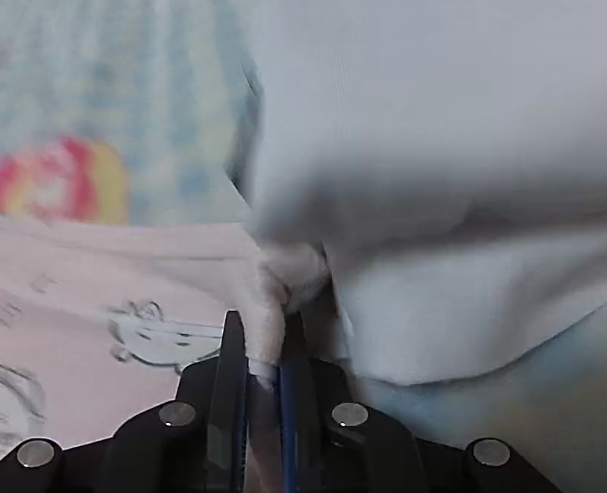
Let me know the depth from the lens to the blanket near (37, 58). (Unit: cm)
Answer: Depth: 30.4cm.
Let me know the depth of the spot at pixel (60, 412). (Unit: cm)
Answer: Estimated at 13.2cm.
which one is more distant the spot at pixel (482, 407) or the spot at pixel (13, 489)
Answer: The spot at pixel (482, 407) is more distant.
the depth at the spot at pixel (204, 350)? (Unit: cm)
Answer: The spot at pixel (204, 350) sits about 13.5cm away.
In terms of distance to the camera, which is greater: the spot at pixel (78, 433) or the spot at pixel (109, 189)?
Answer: The spot at pixel (109, 189), I'd say.
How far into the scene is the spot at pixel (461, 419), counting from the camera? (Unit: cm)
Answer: Approximately 11.8cm.
